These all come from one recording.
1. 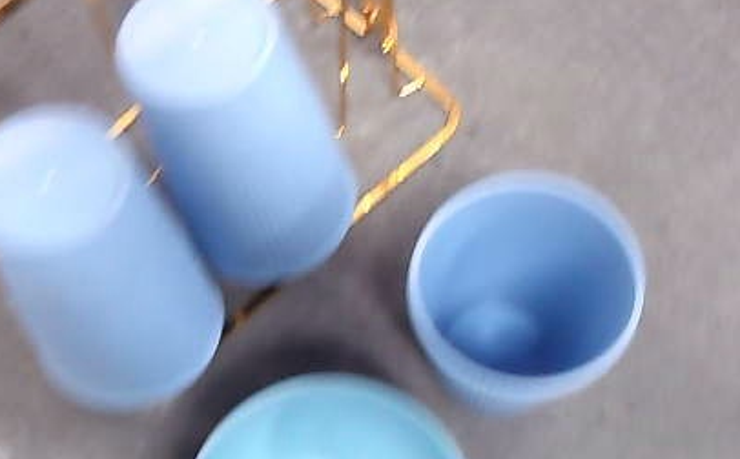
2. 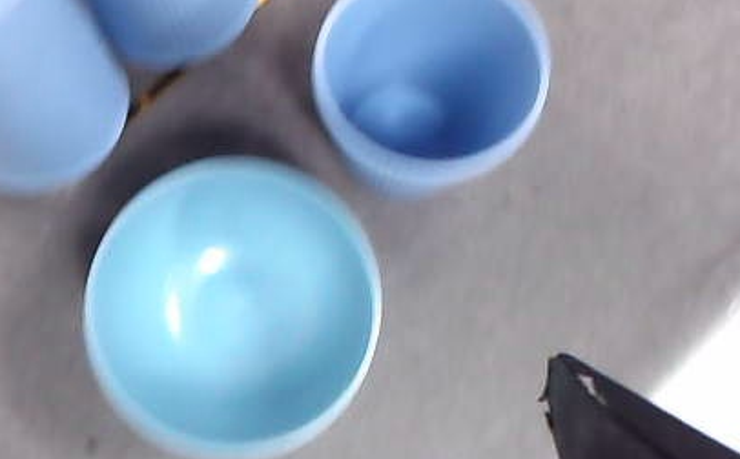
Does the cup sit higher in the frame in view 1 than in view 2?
No.

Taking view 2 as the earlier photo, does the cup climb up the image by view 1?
No.

